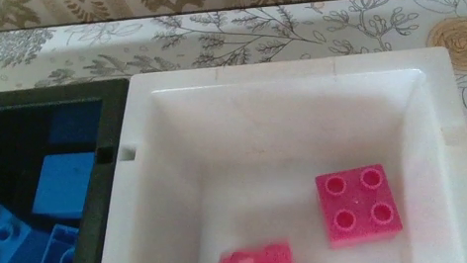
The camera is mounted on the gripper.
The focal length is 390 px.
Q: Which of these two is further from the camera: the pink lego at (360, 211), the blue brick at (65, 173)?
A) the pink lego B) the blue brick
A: B
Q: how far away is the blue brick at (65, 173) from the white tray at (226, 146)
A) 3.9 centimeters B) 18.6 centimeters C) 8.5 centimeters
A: C
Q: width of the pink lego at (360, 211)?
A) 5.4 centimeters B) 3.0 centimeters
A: B
